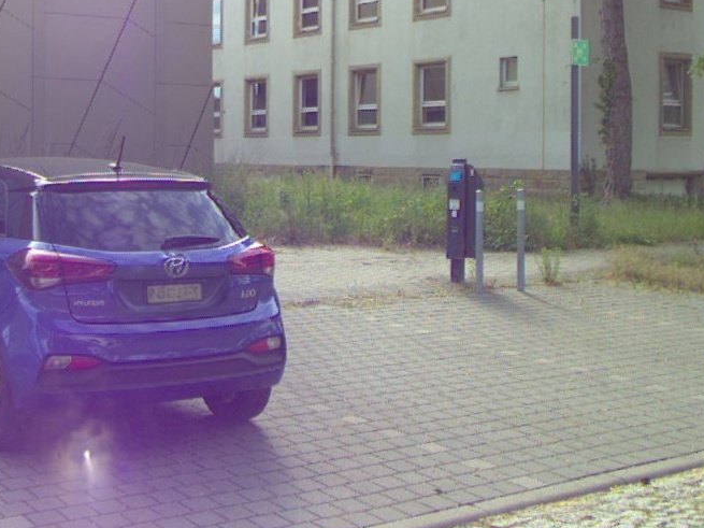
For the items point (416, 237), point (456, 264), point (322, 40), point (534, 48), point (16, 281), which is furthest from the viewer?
point (322, 40)

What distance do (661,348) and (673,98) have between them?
25.4 m

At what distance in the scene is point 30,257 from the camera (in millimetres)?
5280

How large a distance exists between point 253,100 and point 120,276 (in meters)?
36.1

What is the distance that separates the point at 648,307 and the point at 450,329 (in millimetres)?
2712

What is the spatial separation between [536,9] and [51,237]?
2682 cm

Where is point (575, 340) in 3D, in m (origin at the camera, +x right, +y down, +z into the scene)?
(1.76, 0.57, 9.42)

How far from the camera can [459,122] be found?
1288 inches

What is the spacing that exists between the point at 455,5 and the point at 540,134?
4.77m

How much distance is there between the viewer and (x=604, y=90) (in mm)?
25920

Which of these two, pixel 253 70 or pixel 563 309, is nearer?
pixel 563 309

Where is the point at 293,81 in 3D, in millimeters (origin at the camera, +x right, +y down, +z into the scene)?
(-2058, -6328, 38391)

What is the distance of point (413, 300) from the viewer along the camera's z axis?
1094cm

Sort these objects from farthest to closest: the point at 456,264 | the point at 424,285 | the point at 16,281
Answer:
the point at 456,264 → the point at 424,285 → the point at 16,281

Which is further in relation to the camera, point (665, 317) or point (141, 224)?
point (665, 317)

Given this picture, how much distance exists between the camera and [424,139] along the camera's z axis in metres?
33.8

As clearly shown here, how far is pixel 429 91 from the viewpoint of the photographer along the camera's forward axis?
1562 inches

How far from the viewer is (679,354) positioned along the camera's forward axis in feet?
29.4

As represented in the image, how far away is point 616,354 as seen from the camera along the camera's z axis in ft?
29.2

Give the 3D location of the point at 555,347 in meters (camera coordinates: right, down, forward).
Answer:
(1.54, 0.61, 9.02)

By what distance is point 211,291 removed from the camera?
573 cm

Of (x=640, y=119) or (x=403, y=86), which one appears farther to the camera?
(x=403, y=86)

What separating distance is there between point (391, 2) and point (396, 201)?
18.8 metres
